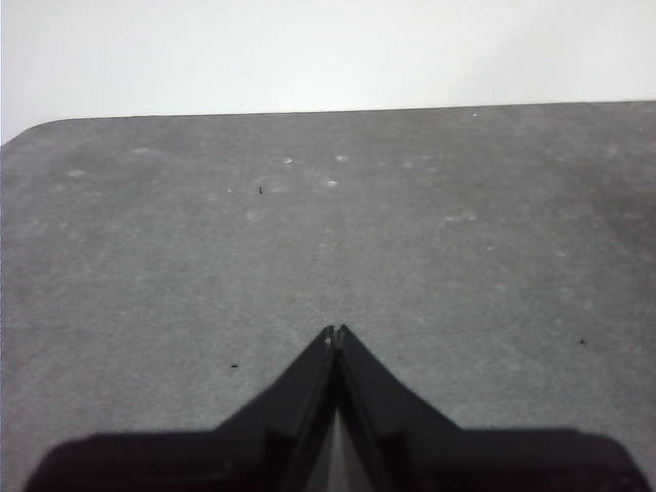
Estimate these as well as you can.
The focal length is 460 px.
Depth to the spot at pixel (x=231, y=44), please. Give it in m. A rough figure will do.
around 0.66 m
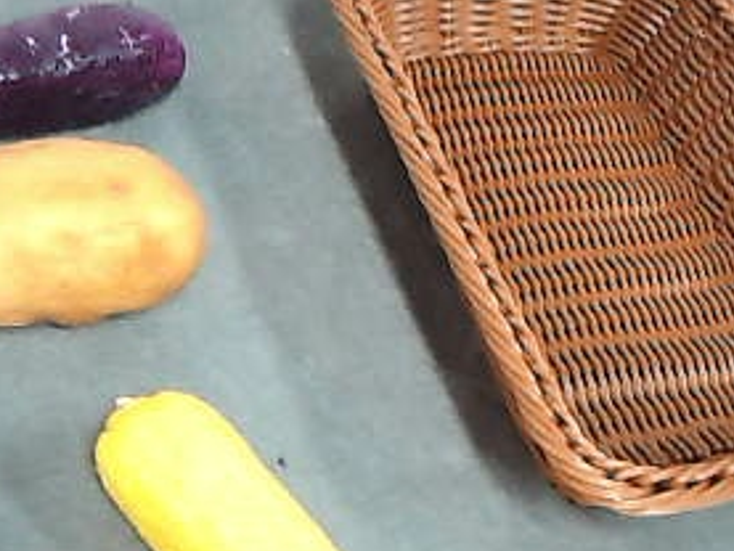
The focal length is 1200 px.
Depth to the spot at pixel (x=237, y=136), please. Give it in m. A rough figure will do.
around 0.52 m
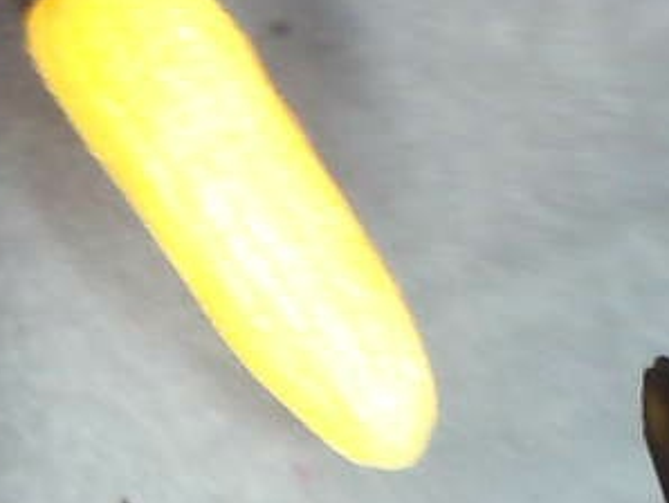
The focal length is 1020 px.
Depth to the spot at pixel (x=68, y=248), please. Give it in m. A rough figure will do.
around 0.24 m
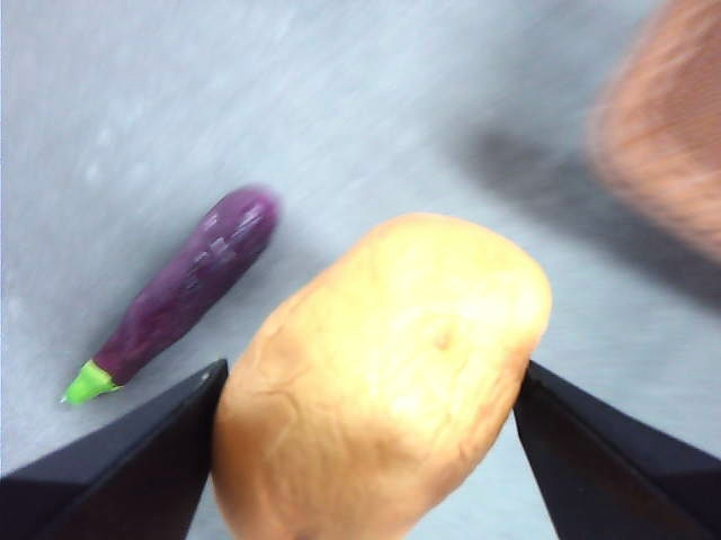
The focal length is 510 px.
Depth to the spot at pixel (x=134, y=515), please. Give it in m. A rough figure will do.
around 0.09 m
